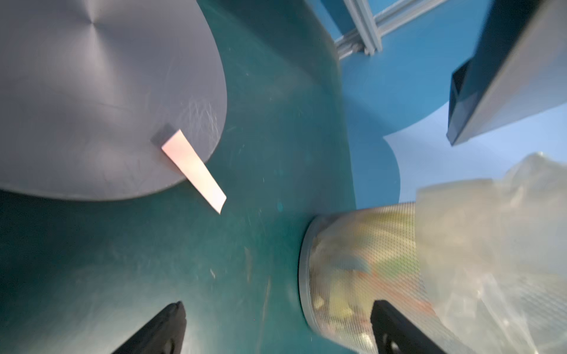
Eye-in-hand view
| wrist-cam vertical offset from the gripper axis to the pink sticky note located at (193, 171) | 0.027 m up |
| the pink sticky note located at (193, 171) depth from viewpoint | 0.158 m |
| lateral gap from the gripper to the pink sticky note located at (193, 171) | 0.070 m left |
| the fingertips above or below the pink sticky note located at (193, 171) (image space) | below |
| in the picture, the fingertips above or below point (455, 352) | above |
